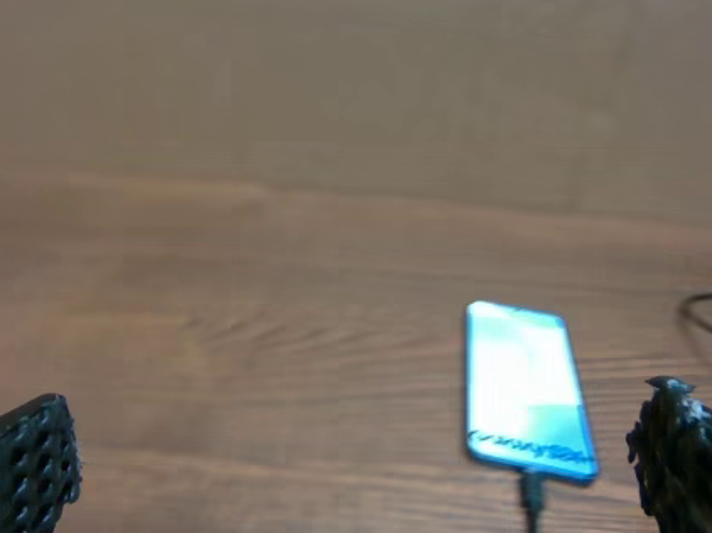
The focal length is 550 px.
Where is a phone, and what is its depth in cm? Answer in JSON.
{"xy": [528, 425], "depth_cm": 33.7}
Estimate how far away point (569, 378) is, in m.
0.379
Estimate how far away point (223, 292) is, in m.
0.444
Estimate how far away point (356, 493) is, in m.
0.295
